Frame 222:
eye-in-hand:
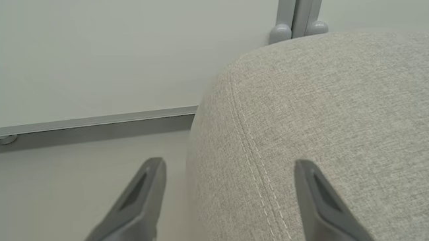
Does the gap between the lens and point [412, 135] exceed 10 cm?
Yep
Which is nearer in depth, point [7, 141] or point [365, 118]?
Point [365, 118]
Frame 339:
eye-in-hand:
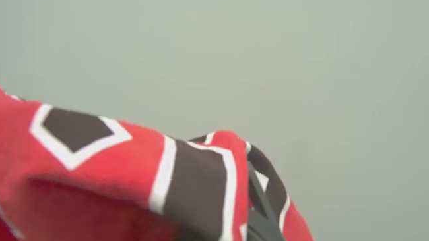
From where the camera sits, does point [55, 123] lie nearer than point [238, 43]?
Yep
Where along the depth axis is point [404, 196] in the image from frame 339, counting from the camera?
54.3 cm
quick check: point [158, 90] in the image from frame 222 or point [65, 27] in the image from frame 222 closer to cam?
Point [65, 27] in the image from frame 222
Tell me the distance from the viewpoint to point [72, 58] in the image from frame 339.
59.2 cm
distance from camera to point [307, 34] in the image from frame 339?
51.4 cm
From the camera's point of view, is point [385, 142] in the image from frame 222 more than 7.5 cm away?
Yep
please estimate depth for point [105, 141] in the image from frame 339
7.8 cm
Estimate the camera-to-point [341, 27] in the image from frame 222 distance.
60.6 cm
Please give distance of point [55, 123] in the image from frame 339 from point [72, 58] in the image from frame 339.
56.7 cm
